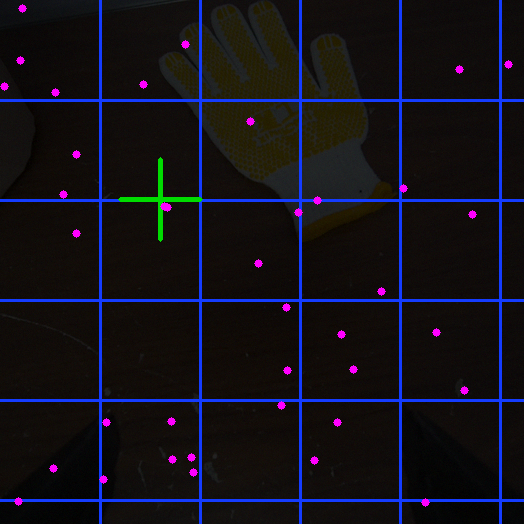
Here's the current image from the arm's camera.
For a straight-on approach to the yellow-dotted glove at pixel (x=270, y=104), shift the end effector 1.5 centimetres to the right and 9.0 centimetres up.
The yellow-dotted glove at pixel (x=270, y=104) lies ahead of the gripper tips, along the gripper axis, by 20.5 centimetres.
